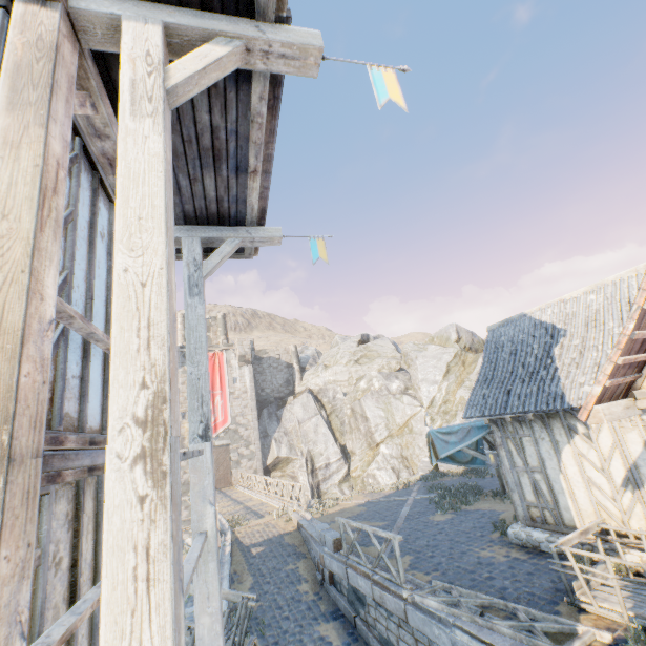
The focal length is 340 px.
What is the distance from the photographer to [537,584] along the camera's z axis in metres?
7.14

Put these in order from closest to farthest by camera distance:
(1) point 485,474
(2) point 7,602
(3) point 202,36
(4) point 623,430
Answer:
(2) point 7,602 → (3) point 202,36 → (4) point 623,430 → (1) point 485,474

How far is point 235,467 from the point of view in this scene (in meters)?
33.2

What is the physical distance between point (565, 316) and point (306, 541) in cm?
1254

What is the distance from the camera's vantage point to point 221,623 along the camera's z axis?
349cm

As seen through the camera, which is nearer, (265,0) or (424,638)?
(265,0)

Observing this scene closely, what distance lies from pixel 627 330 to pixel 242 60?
539cm

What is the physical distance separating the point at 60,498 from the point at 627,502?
10.1 meters

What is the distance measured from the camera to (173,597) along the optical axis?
1.34 meters

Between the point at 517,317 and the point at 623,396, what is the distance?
6960mm

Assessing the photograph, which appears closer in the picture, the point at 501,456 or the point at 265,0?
the point at 265,0

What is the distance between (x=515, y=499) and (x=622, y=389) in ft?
20.9

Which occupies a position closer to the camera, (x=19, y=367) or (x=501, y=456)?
(x=19, y=367)

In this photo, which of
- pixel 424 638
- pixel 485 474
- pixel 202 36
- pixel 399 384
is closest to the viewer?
pixel 202 36

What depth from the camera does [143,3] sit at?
2.41 m

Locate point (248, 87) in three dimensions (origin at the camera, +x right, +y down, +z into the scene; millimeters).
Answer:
(-704, -2217, 3156)

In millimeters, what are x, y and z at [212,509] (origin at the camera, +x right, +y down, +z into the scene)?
(-1247, 2110, 3806)

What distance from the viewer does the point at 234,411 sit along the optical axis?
35.0m

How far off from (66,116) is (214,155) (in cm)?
184

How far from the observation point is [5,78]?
1928mm

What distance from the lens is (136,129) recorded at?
2.03m

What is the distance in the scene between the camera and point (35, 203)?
1.73 metres

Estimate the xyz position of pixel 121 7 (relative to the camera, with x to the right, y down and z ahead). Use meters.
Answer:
(-1.41, -2.21, 2.34)
